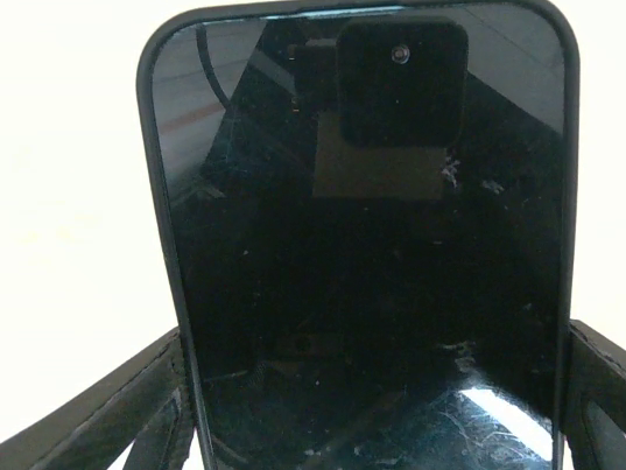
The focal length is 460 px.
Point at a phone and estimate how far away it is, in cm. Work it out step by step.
Position in the image: (361, 156)
Edges: (161, 230), (572, 230)
Apparent size = 572 - 161 = 411 px
Physical size ≈ 7.4 cm
Depth = focal length * physical size / apparent size = 460 * 7.4 / 411 = 8.3 cm
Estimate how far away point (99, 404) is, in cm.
6.3
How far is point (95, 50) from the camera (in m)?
0.192
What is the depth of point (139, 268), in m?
0.198
